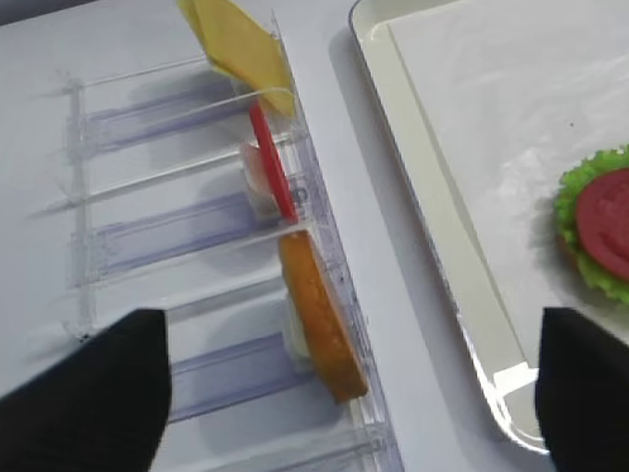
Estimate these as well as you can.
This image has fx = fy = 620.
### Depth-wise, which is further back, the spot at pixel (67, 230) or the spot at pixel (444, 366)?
the spot at pixel (67, 230)

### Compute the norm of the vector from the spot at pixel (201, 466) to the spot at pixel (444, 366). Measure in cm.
15.3 cm

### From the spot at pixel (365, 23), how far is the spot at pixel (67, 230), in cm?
27.9 cm

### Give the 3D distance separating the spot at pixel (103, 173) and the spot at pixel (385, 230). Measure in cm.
22.1 cm

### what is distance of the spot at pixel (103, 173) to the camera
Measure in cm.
48.1 cm

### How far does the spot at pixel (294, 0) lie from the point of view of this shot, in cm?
53.4 cm

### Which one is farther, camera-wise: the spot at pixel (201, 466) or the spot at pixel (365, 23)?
the spot at pixel (365, 23)

